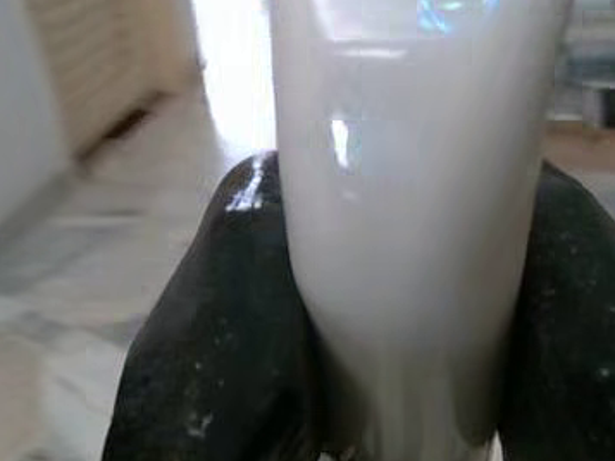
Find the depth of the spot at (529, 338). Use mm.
The spot at (529, 338) has a depth from the camera of 61 millimetres.

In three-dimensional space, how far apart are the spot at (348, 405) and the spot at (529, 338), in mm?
In the real scene, the spot at (348, 405) and the spot at (529, 338) are separated by 18 millimetres, point to point.

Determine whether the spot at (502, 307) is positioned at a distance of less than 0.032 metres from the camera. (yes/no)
No

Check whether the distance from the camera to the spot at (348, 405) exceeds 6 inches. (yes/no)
No

